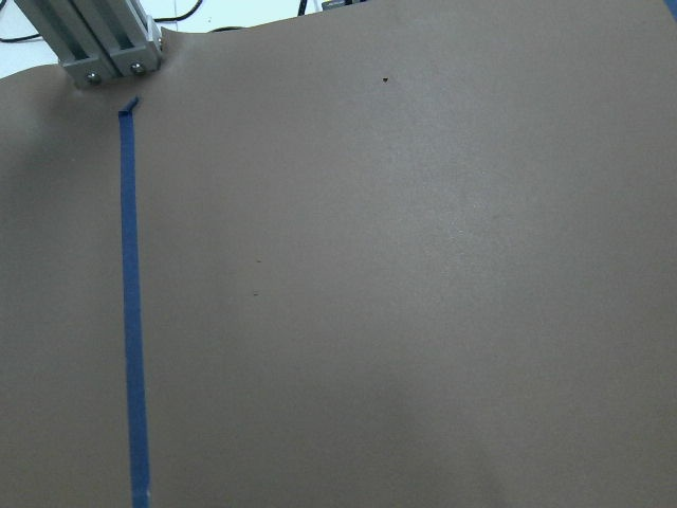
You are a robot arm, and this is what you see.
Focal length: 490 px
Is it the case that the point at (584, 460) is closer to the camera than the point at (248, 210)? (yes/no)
Yes
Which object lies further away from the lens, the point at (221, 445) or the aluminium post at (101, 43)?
The aluminium post at (101, 43)
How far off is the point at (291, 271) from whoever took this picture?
29.6 cm
